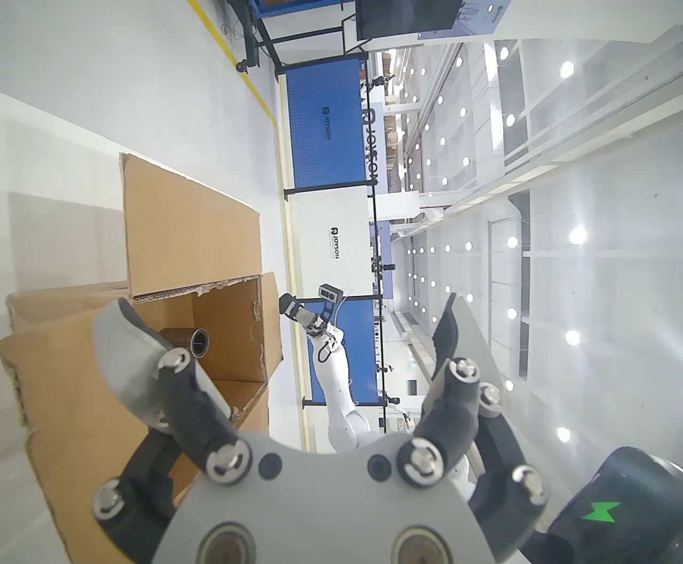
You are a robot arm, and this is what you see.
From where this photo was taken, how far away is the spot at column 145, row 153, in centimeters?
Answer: It's roughly 115.7 centimeters from the lens.
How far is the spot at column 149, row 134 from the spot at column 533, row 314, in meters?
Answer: Best guess: 5.609 meters.
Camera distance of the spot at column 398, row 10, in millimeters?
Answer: It's about 1831 millimeters away.
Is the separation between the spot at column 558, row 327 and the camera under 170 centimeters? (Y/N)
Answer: N
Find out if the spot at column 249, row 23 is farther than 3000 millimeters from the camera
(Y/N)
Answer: N
